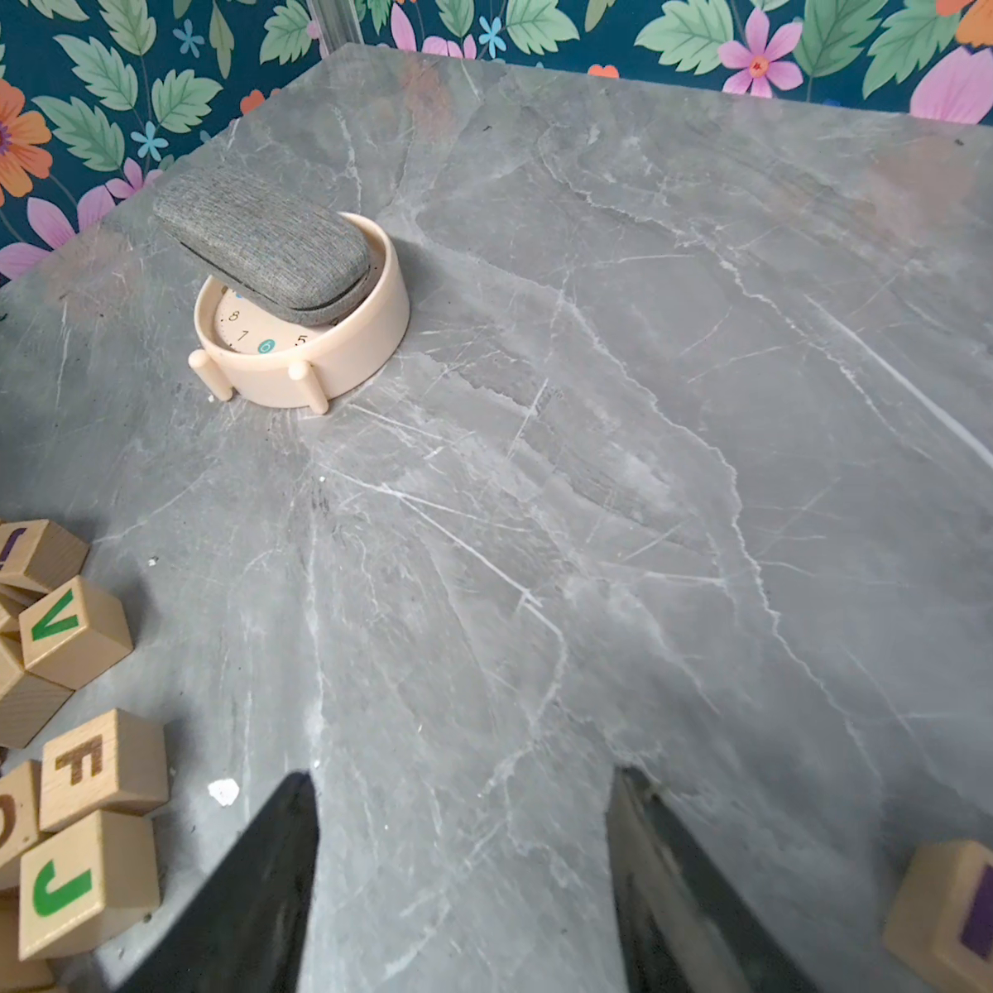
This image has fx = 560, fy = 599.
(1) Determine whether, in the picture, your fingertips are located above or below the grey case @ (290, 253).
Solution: Below.
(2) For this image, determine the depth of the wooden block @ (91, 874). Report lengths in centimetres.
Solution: Approx. 18.3cm.
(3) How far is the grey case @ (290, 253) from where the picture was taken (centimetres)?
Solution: Approx. 28.8cm.
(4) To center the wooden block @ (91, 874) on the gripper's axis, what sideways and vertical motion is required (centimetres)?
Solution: Left 11.8cm and down 10.1cm.
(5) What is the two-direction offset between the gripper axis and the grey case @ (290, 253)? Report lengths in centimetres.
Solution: Left 8.3cm and up 5.9cm.
